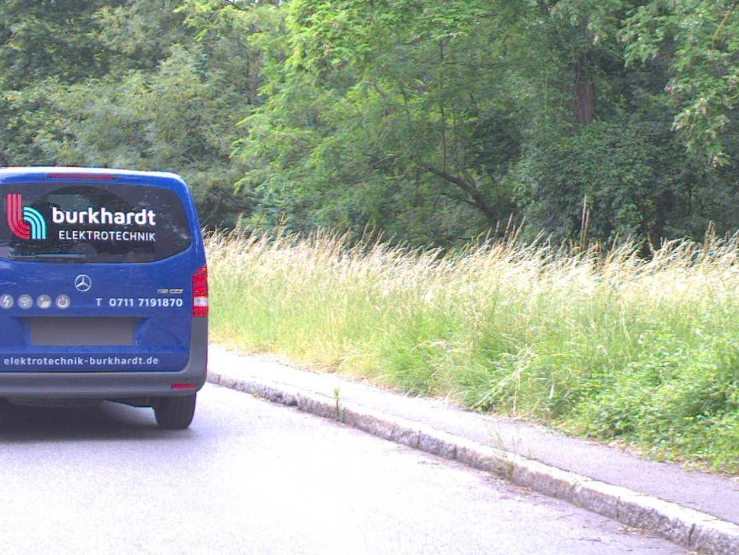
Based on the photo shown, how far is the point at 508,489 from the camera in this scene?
1339 centimetres

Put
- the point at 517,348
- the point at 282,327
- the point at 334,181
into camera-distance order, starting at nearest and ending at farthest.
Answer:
the point at 517,348, the point at 282,327, the point at 334,181

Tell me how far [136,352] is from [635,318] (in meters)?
3.70

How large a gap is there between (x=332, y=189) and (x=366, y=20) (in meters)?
7.48

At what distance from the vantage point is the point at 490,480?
13.8m

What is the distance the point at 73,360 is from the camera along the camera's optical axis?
1503 cm

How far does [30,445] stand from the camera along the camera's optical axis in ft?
51.8

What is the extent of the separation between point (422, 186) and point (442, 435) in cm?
2736

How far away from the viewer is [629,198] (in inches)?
1194

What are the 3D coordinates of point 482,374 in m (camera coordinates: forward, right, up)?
(17.97, 0.89, -0.76)

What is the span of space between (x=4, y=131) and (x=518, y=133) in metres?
17.3

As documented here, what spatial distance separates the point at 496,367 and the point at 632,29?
48.1 ft

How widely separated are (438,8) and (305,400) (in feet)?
43.1

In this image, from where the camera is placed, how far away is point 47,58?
47.7m

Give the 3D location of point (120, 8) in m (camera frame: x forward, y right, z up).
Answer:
(46.69, -5.06, 5.44)

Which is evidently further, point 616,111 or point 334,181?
point 334,181

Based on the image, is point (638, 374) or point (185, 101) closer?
point (638, 374)

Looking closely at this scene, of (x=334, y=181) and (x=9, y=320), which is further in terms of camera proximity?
(x=334, y=181)

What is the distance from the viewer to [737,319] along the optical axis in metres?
14.4

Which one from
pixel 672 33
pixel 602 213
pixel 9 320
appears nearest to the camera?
pixel 9 320

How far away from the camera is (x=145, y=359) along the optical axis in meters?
15.2

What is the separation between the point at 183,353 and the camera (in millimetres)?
15259

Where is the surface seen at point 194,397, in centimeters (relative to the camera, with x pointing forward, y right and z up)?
(1525, -117, -79)
